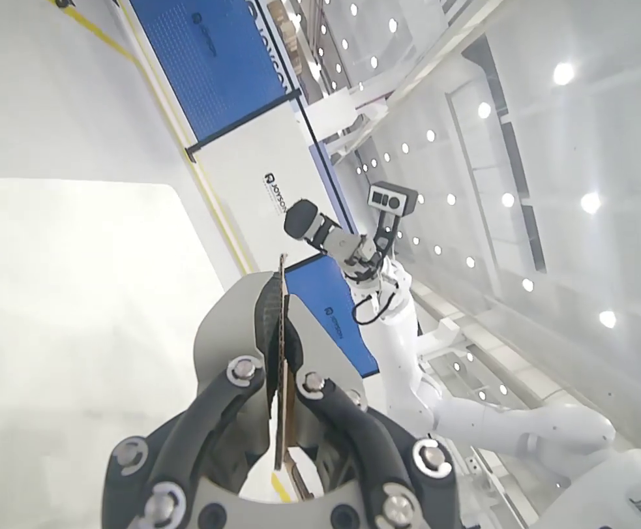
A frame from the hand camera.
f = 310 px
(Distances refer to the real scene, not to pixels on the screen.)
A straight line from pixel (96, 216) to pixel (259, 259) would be 294 cm long.
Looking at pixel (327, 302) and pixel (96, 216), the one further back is pixel (327, 302).
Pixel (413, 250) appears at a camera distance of 780 cm.
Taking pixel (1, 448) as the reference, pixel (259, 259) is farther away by 313 cm.
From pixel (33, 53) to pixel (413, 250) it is 742 cm.
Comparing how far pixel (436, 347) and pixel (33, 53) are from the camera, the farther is pixel (436, 347).
